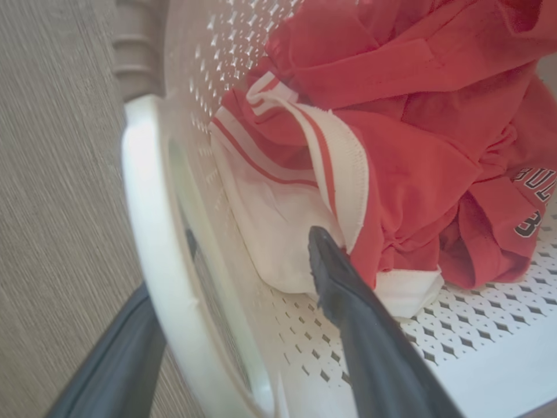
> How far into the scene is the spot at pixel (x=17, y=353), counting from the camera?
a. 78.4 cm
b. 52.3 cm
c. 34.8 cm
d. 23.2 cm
d
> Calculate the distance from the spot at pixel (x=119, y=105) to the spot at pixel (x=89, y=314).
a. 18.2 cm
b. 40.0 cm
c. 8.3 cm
a
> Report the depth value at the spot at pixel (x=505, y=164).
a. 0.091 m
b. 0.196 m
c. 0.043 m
b
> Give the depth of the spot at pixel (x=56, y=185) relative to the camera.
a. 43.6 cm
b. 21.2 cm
b
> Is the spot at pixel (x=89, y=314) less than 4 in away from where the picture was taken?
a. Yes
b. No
b
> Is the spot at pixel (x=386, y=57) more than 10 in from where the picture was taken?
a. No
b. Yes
a
